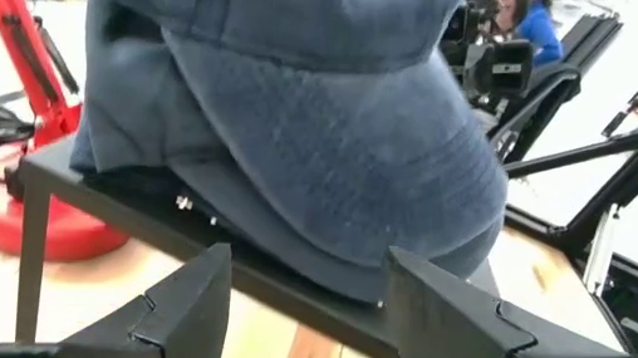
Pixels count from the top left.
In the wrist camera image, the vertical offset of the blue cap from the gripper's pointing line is 32 millimeters up.
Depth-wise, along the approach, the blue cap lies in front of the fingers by 52 millimeters.
